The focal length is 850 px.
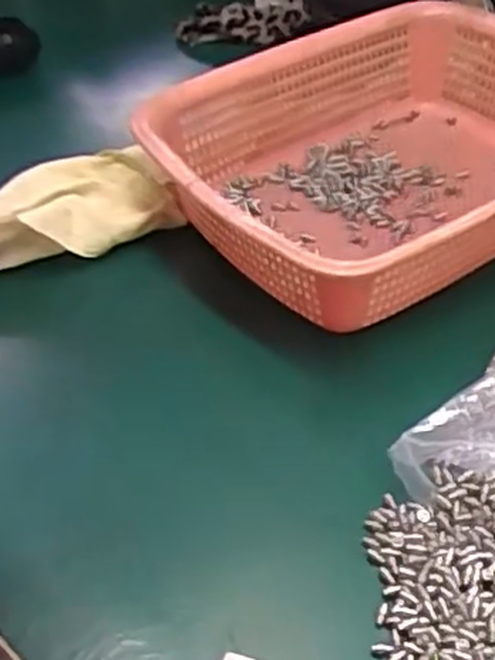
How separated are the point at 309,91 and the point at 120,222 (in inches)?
7.32

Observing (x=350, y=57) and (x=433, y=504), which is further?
(x=350, y=57)

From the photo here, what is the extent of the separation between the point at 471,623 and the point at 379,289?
0.197 m

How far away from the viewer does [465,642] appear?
351 mm

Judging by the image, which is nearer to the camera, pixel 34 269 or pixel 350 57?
pixel 34 269

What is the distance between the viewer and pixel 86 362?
1.767 ft

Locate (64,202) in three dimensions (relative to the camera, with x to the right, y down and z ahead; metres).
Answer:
(-0.114, -0.078, 0.570)

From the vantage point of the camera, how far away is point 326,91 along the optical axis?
0.663m

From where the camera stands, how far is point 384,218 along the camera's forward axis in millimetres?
605

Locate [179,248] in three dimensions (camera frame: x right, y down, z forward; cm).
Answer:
(-4.4, -5.3, 59.0)

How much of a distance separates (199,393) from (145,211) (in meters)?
0.142

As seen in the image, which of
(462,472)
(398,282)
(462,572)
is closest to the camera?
(462,572)

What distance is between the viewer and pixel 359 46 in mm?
665

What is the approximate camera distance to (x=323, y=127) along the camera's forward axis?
67.2 centimetres

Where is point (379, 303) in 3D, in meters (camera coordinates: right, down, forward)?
(0.076, -0.015, 0.492)

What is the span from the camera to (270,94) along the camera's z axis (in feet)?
2.095

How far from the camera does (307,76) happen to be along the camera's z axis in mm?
650

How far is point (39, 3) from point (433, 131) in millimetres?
448

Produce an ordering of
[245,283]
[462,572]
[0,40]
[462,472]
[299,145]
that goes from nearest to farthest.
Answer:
[462,572] → [462,472] → [245,283] → [299,145] → [0,40]

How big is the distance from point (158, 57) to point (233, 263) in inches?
15.06

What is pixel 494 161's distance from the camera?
0.639 m

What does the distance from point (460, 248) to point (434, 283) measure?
0.097 ft

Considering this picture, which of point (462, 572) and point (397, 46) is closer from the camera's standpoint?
point (462, 572)
